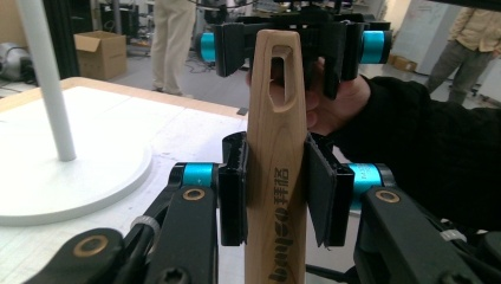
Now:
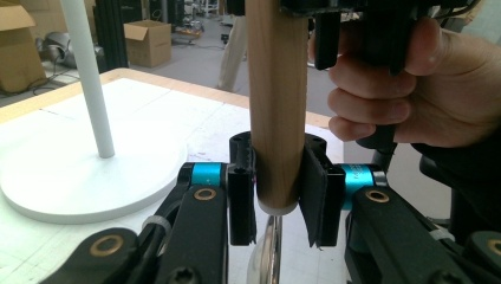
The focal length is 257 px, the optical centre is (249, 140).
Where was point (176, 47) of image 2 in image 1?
[132, 59]
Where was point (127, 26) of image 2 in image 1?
[77, 37]
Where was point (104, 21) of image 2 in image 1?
[52, 31]
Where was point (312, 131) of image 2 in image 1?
hidden
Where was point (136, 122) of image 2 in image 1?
[96, 127]
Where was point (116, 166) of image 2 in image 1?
[78, 168]
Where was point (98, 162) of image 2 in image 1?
[58, 166]
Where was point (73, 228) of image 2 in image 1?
[36, 229]
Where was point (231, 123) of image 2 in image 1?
[192, 126]
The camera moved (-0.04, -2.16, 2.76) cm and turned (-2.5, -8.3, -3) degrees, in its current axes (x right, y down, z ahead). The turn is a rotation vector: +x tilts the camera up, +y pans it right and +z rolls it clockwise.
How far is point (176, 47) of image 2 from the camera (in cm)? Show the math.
Match in image 1: (132, 59)
Lens distortion: small
Without the rotation = (132, 59) rotated by (2.5, 8.3, 3) degrees = (177, 46)
Disparity in x = 177 − 176 = 1 px, too small to triangulate
Depth ≈ 321.0 cm
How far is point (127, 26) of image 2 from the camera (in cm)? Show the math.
Match in image 1: (77, 37)
Lens distortion: small
Without the rotation = (77, 37) rotated by (2.5, 8.3, 3) degrees = (129, 25)
Disparity in x = 129 − 127 = 2 px, too small to triangulate
Depth ≈ 229.8 cm
